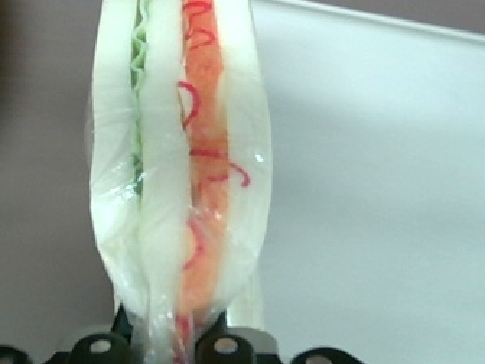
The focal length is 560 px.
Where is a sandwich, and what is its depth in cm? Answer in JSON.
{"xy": [175, 175], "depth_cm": 14.6}
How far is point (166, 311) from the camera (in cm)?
12.9
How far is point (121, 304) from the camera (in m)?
0.136
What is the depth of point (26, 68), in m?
0.356
